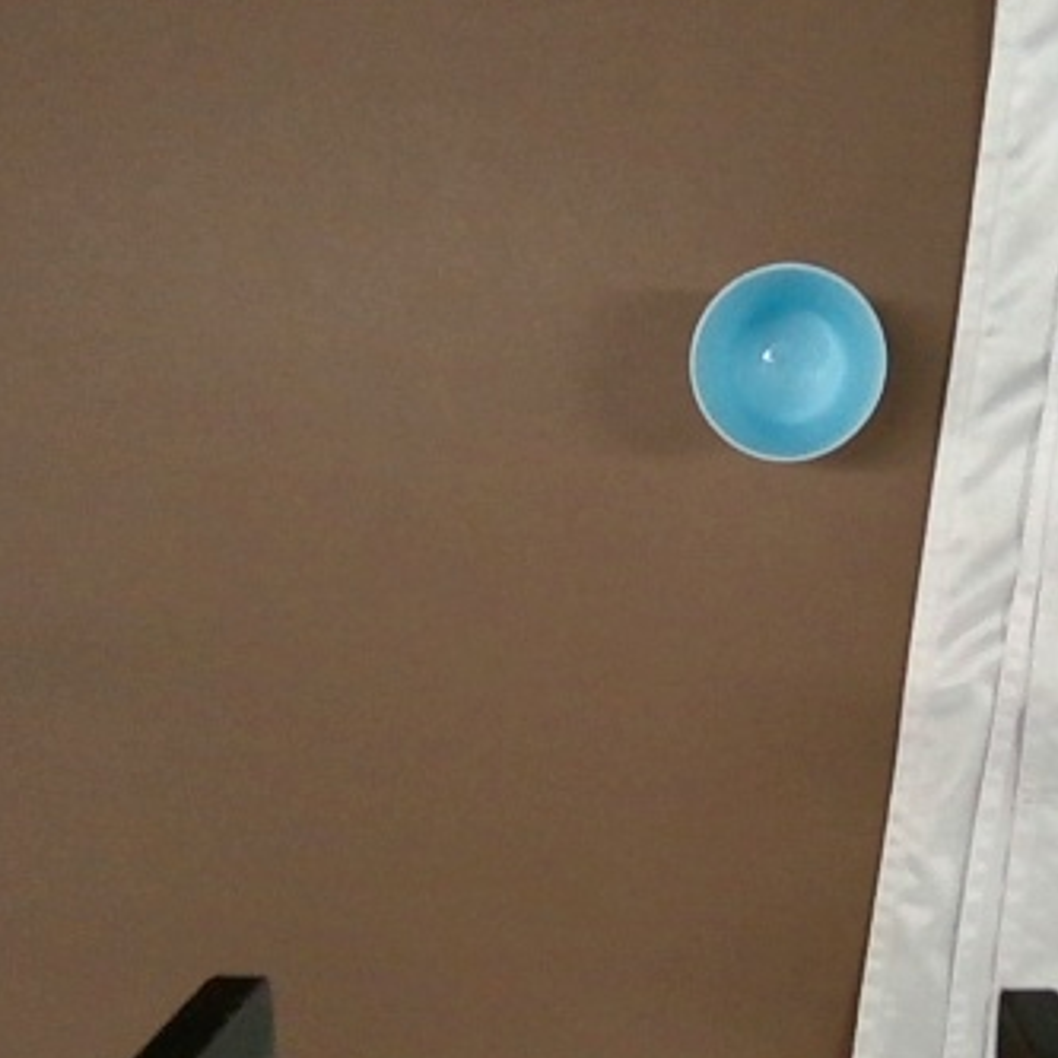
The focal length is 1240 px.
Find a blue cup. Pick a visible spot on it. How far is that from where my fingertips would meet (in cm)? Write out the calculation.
Where the fingertips would meet: pixel (638, 1044), depth ≈ 16.4 cm
Blue cup: pixel (786, 344), depth ≈ 56.0 cm
Forward = object depth − fingertip depth = 56.0 − 16.4 = 39.6 cm
Right of the fingertips ≈ 4.3 cm
Down from the fingertips ≈ -16.9 cm
Total distance = √(forward² + right² + down²) = √(39.6² + 4.3² + (-16.9)²) = 43.3 cm
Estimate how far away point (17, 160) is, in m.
0.569
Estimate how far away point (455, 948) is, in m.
0.614
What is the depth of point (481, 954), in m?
0.613
